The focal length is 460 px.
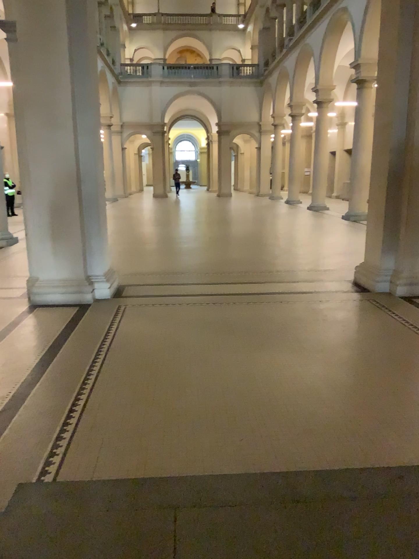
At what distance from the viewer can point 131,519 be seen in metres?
2.06

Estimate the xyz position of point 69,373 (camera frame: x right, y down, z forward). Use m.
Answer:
(-1.06, 0.76, 3.53)

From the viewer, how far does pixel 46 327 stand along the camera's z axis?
15.0ft

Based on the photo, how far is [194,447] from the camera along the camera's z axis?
2.59m

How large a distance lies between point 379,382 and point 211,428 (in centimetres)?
135

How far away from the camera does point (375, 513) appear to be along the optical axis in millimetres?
2096

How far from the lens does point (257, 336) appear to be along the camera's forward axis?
4.32 meters

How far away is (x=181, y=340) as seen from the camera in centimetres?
422

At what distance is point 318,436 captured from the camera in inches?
106

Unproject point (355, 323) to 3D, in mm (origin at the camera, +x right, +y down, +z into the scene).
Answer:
(1460, 494, 4602)

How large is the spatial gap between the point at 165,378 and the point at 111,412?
60 cm

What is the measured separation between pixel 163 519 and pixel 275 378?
1585mm

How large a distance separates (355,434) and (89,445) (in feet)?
5.02

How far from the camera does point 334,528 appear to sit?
2010 mm

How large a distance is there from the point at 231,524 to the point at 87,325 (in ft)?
9.73

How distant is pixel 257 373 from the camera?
11.6 feet

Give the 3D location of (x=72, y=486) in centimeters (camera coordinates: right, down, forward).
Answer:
(-67, 105, 227)
